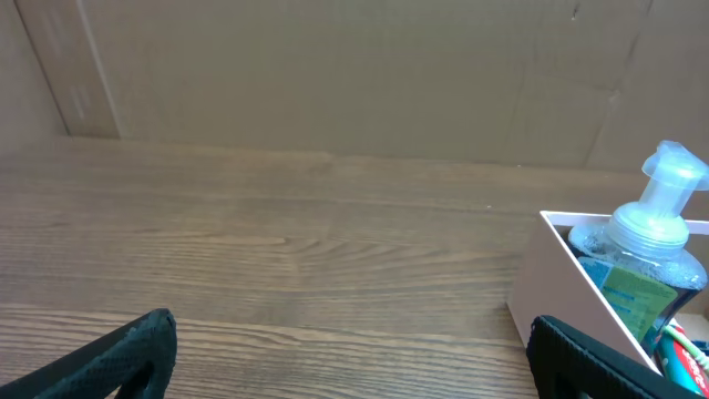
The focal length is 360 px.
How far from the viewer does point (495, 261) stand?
398mm

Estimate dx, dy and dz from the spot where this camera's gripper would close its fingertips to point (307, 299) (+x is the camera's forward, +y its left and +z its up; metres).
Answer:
(0.241, 0.045, -0.058)

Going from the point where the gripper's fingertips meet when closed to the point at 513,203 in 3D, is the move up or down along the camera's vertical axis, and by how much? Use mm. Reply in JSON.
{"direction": "up", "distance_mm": 30}

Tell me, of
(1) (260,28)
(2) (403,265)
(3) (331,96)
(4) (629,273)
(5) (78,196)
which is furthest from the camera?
(3) (331,96)

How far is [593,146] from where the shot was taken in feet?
1.971

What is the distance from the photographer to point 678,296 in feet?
0.766

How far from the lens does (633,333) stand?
0.834 feet

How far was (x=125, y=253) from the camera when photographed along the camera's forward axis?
1.243 feet

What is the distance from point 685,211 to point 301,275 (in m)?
0.554

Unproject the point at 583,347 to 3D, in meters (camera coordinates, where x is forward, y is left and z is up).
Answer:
(0.074, -0.047, -0.030)

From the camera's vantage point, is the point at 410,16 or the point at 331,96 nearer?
the point at 410,16

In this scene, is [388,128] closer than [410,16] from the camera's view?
No

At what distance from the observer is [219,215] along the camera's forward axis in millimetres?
446

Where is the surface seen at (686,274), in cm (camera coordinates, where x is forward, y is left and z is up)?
(23.1, -21.4, -4.8)

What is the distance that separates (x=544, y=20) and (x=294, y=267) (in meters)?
0.484

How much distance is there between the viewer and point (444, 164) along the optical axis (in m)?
0.609

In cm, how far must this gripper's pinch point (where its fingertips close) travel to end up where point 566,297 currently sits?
20.8

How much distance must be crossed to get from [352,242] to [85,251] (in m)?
0.285

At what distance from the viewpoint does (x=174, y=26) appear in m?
0.528

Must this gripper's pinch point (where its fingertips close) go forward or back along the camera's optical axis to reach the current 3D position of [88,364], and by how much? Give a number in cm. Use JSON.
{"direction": "back", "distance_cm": 3.0}

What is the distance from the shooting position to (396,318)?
322mm

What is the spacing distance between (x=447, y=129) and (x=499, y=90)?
0.097 meters

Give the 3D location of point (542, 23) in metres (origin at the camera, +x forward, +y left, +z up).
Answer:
(0.508, -0.265, 0.253)

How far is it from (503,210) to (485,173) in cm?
11.0

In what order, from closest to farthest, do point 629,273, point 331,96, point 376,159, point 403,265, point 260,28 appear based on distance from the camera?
point 629,273 < point 403,265 < point 260,28 < point 331,96 < point 376,159

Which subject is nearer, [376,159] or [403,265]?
[403,265]

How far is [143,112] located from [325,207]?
37.6cm
